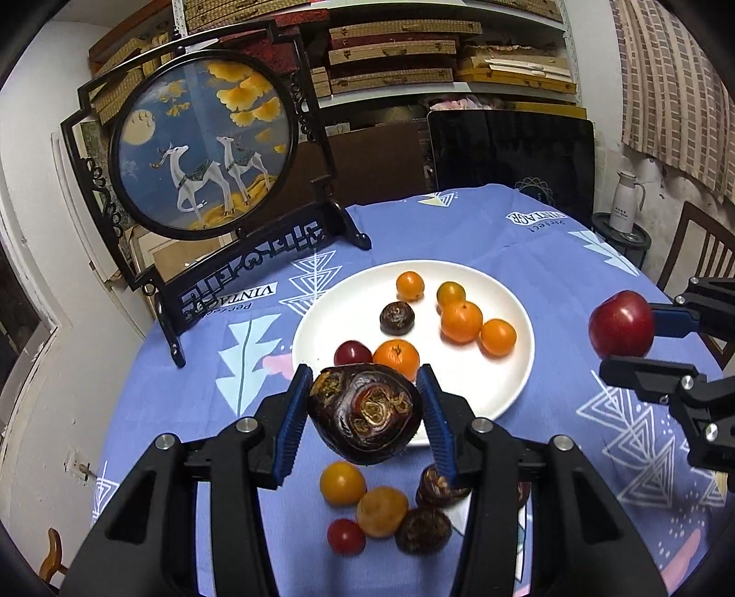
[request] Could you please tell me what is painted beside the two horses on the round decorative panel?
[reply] The animals on the panel look like white deer rather than horses, and beside them are golden foliage and a pale moon.
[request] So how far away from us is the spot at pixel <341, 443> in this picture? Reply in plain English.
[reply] 3.7 in or so.
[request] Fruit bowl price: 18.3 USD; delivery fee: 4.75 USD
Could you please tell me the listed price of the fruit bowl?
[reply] 18.3 USD
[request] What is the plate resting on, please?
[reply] It is resting on a table covered with a blue patterned cloth.
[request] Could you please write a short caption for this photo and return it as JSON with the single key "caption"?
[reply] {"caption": "Black grippers with blue pads hold round objects over a table set with a plate of small fruit"}
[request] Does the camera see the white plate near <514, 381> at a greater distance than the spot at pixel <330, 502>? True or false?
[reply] true
